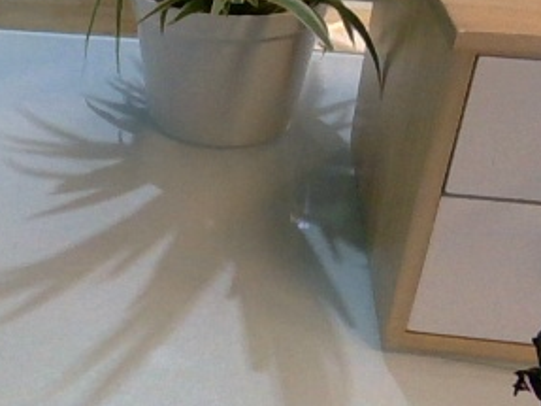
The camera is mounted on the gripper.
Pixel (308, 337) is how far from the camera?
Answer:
The range from the camera to pixel (308, 337) is 50.3 cm.
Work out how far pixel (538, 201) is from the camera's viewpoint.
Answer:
The camera is separated from pixel (538, 201) by 42.3 cm.
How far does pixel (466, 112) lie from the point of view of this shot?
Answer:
From the lens, pixel (466, 112) is about 39.6 cm away.
